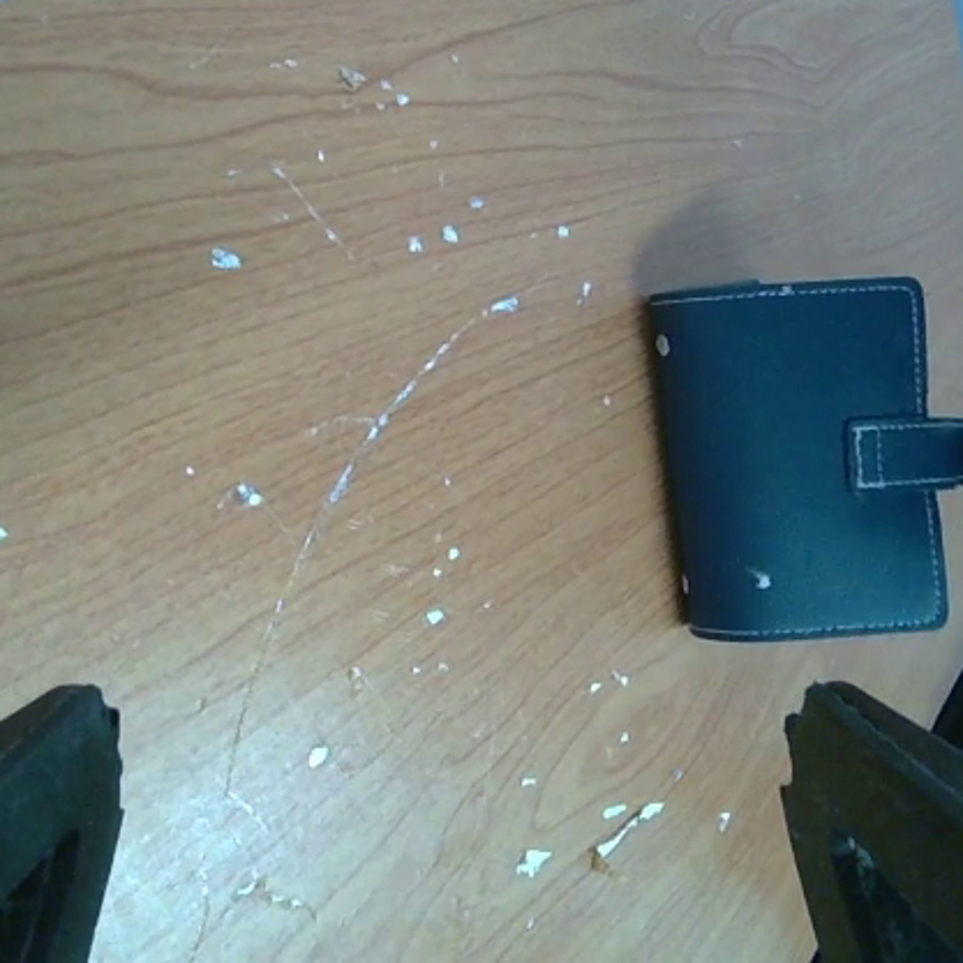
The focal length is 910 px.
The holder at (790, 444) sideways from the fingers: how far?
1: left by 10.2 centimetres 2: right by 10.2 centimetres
2: right by 10.2 centimetres
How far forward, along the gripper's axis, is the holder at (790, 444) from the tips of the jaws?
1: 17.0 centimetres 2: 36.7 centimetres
1: 17.0 centimetres
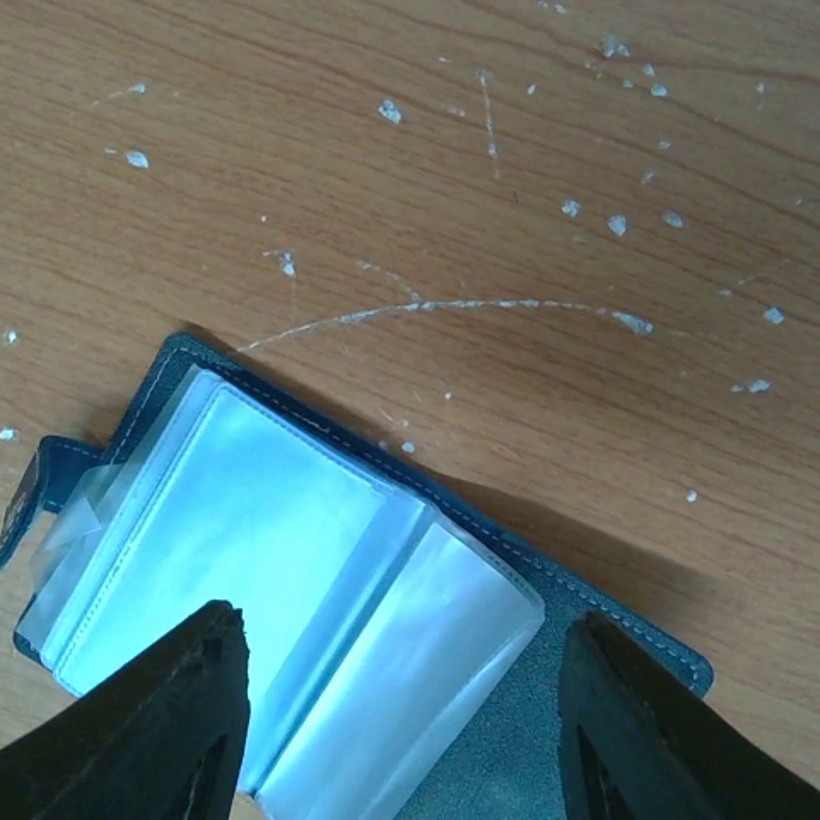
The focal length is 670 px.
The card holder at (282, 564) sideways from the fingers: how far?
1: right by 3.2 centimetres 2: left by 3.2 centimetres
2: left by 3.2 centimetres
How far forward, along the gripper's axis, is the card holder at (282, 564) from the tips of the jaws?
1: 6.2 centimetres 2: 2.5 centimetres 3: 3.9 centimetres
1: 6.2 centimetres
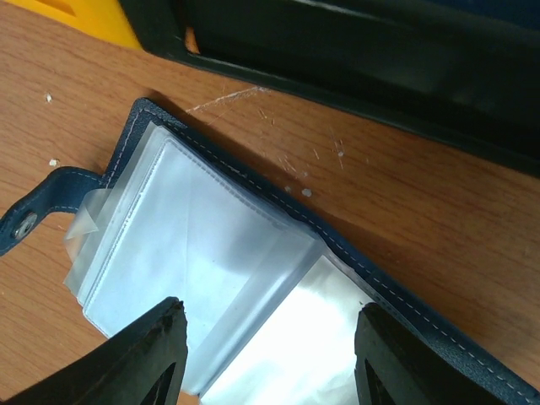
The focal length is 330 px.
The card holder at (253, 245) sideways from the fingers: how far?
Left by 0.7 centimetres.
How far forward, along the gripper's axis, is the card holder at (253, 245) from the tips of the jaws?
2.1 centimetres.
